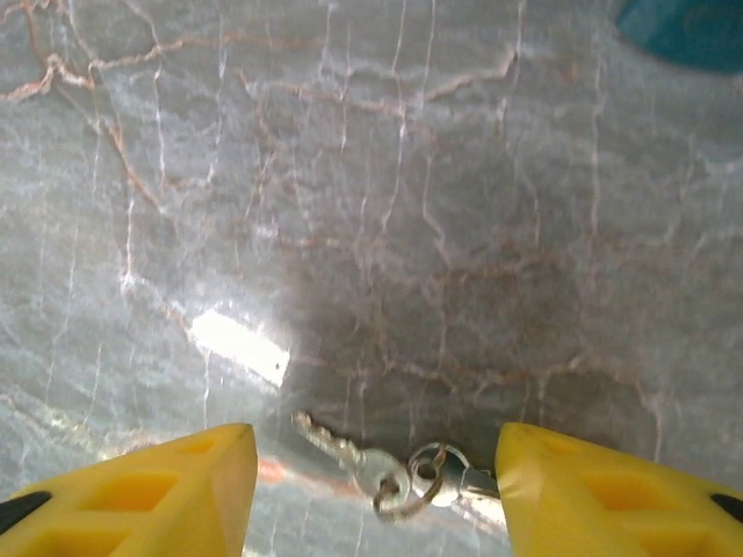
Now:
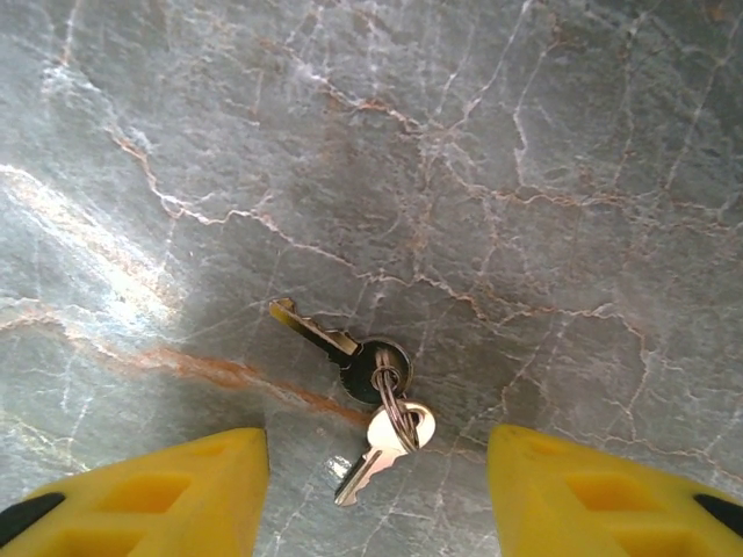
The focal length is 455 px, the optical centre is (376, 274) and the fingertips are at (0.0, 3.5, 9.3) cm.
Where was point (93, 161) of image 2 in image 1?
[154, 328]
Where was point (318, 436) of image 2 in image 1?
[349, 517]
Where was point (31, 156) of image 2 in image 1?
[122, 332]
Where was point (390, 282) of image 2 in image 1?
[368, 373]
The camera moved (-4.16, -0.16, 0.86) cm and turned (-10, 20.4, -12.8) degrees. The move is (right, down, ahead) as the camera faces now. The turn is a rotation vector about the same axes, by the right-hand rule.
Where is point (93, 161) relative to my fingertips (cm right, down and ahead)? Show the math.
In image 1: (154, 328)
Lens distortion: small
Corrected for the turn = (154, 328) rotated by (10, -20.4, 12.8) degrees = (-102, 164)
Parallax in x = -102 - 93 = -195 px
Pixels from centre = -102 - 376 = -478 px
Depth = (focal length * move right - pixels from centre * move ahead) / parallax = (455 * (-4.16) - (-478) * 0.86) / (-195) = (-1892.8 - (-411.08)) / (-195) = -1481.72 / (-195) = 7.6 cm
Right of the camera = (x - centre x) * depth / focal length = (93 - 376) * 7.6 / 455 = -4.7 cm
Down from the camera = (y - centre y) * depth / focal length = (161 - 274) * 7.6 / 455 = -1.9 cm
From the fingertips = (right, down, depth) - fingertips = (-4.7, -1.9, 7.6) - (0.0, 3.5, 9.3) = (-4.7, -5.4, -1.7) cm
Is that point where the fingertips would close? no
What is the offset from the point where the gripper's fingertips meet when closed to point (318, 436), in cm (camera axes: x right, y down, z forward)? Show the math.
In image 1: (349, 517)
Lens distortion: small
Corrected for the turn = (349, 517) rotated by (10, -20.4, 12.8) degrees = (137, 412)
Parallax in x = 137 - 318 = -181 px
Pixels from centre = 137 - 376 = -239 px
Depth = (focal length * move right - pixels from centre * move ahead) / parallax = (455 * (-4.16) - (-239) * 0.86) / (-181) = (-1892.8 - (-205.54)) / (-181) = -1687.26 / (-181) = 9.3 cm
Right of the camera = (x - centre x) * depth / focal length = (318 - 376) * 9.3 / 455 = -1.2 cm
Down from the camera = (y - centre y) * depth / focal length = (436 - 274) * 9.3 / 455 = 3.3 cm
From the fingertips = (right, down, depth) - fingertips = (-1.2, 3.3, 9.3) - (0.0, 3.5, 9.3) = (-1.2, -0.2, 0.0) cm
Is that point where the fingertips would close? yes
